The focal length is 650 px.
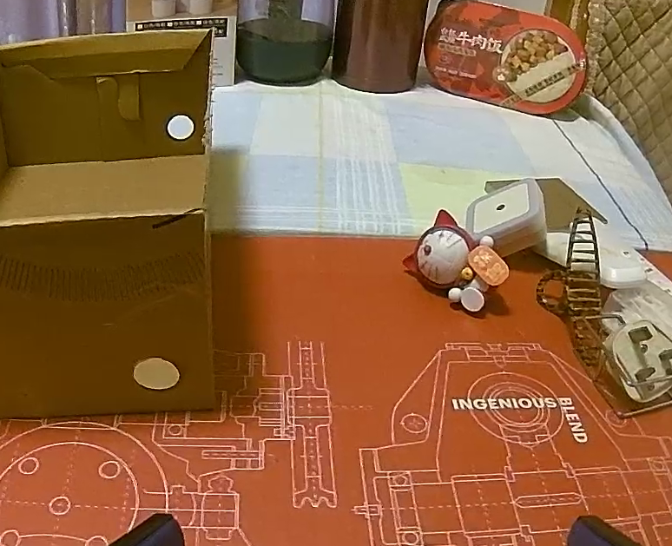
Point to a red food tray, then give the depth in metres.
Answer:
[502,51], 0.770 metres

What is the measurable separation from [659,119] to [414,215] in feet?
1.832

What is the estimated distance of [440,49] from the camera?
79.7 cm

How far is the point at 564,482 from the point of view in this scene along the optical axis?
32.8 centimetres

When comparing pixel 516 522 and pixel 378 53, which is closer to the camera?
pixel 516 522

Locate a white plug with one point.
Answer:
(645, 355)

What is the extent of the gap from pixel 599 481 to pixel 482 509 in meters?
0.076

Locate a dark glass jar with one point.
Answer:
(286, 16)

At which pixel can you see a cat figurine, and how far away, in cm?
(459, 260), 44.4 cm

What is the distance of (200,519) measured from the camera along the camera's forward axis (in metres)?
0.296

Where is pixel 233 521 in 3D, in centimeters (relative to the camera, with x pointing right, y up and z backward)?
(-5.1, -11.9, -29.7)

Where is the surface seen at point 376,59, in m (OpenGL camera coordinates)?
(0.047, 0.266, -0.774)

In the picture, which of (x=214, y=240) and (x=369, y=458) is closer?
(x=369, y=458)

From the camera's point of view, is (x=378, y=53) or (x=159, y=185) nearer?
(x=159, y=185)

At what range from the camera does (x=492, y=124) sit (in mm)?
742

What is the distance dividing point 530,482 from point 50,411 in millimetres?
271

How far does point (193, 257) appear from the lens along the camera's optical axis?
0.970 ft

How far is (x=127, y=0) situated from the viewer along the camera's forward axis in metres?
0.672

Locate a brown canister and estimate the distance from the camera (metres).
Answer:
(382, 14), 0.742 metres

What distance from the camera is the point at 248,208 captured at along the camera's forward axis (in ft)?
1.775

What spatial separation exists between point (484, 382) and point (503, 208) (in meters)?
0.166

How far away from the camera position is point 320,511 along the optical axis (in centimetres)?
30.5
